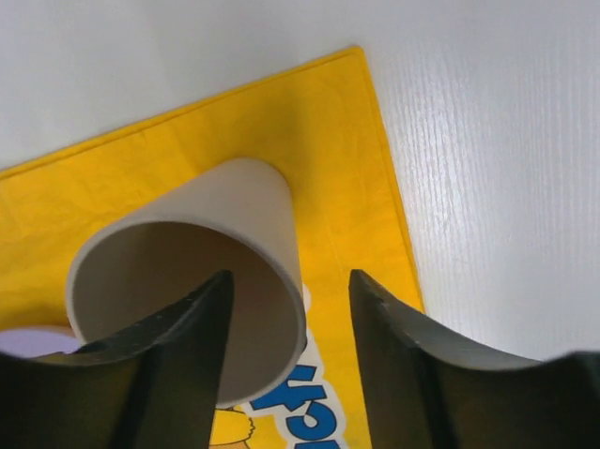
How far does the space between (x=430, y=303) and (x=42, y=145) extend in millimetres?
292

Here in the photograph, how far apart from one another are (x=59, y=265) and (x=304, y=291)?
18.8 cm

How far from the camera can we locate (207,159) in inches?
9.40

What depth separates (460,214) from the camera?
24.2 centimetres

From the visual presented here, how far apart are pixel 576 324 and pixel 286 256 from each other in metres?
0.26

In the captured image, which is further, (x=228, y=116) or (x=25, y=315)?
(x=25, y=315)

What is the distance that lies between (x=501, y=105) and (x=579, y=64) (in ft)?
0.14

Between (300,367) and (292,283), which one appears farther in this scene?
(300,367)

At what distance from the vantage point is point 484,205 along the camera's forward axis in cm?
23.9

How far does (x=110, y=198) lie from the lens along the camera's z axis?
25.4 centimetres

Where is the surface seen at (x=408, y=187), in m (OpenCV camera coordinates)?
(0.070, -0.024, 0.238)

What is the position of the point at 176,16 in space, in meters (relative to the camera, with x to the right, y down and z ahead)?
(-0.071, -0.120, 0.210)

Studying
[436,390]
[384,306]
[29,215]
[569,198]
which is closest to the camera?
[436,390]

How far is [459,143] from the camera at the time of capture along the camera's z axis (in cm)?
22.6

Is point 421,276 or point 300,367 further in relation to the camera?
point 300,367

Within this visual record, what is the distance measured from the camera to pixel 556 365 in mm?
38

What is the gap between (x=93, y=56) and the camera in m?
0.22

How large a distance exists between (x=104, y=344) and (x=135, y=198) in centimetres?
19.5

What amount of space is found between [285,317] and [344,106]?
5.26 inches

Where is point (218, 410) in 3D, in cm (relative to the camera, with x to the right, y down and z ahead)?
(-7.2, 16.3, 31.9)

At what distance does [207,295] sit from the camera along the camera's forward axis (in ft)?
0.36

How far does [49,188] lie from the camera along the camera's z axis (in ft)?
0.83

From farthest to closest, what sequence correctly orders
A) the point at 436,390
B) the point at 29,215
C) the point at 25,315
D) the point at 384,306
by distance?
the point at 25,315, the point at 29,215, the point at 384,306, the point at 436,390
